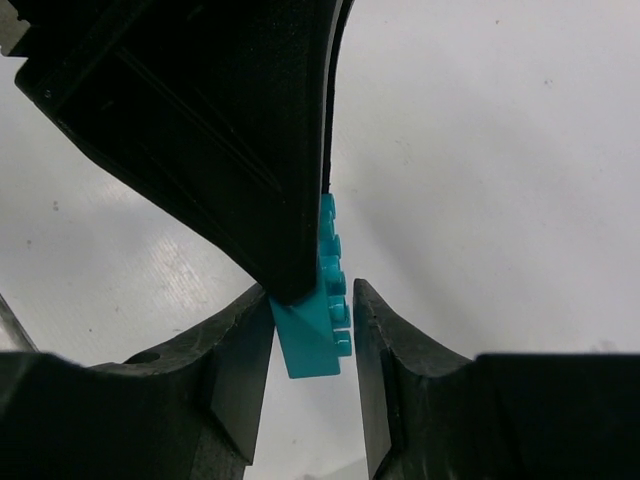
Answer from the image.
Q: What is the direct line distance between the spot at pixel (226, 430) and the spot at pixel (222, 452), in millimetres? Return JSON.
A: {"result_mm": 5}
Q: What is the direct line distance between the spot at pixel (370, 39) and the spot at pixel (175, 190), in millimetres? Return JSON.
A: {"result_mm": 361}
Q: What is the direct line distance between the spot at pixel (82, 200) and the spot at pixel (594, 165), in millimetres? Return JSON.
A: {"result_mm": 497}
